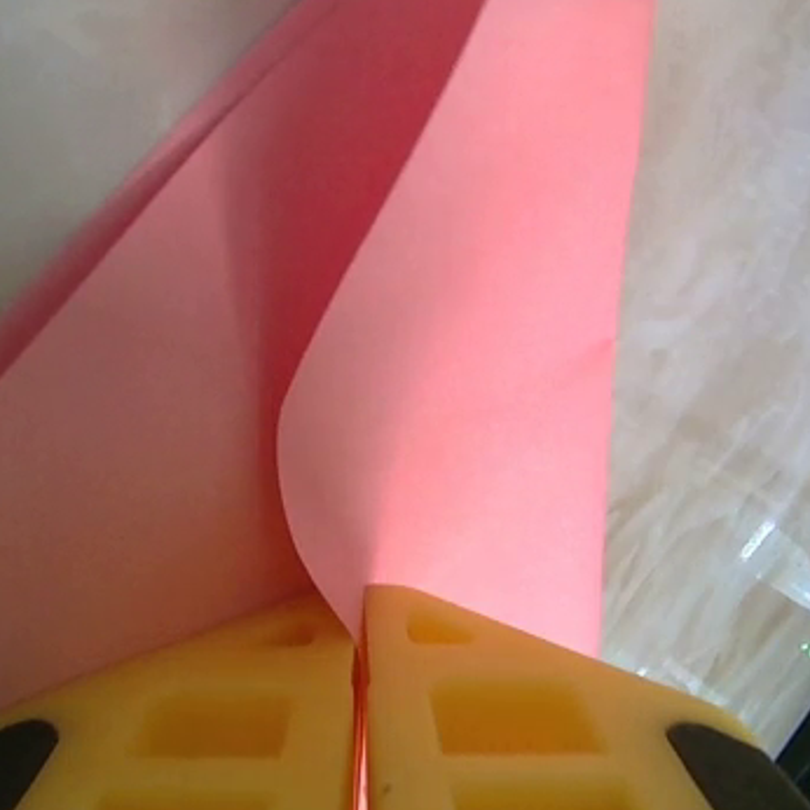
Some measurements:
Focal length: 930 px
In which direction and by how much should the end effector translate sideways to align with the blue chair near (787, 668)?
not found
